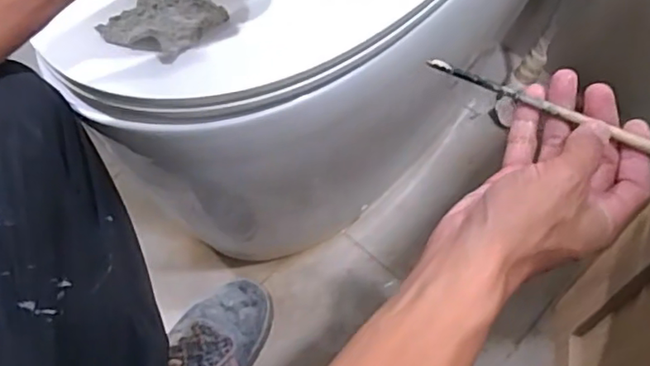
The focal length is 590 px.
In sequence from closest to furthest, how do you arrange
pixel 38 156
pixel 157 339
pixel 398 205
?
pixel 38 156
pixel 157 339
pixel 398 205

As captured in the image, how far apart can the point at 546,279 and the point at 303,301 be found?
0.33 meters

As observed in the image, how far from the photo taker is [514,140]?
0.40m

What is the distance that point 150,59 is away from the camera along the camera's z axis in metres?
0.46

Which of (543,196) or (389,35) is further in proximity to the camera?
(389,35)

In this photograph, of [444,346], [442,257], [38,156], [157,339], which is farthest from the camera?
[157,339]

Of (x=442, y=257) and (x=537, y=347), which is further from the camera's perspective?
(x=537, y=347)

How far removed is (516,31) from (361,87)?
0.54m

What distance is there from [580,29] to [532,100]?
0.58 m

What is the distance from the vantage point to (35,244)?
1.304ft

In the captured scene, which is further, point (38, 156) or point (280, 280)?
point (280, 280)

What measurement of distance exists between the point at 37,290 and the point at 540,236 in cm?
32.7

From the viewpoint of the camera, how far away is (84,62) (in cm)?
45.7

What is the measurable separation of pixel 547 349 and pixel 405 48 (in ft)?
1.55

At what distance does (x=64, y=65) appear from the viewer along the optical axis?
453mm

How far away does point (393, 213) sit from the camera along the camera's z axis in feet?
2.87

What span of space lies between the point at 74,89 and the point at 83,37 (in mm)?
44

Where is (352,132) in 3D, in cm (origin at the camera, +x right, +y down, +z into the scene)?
(2.6, -5.0, 56.8)

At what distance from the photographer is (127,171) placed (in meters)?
0.67

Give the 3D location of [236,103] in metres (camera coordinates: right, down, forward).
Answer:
(-0.070, -0.063, 0.456)

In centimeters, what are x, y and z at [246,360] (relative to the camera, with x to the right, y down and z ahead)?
(-10.0, 22.1, 74.2)

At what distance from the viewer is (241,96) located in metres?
0.45

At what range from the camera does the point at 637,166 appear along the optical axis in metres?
0.38
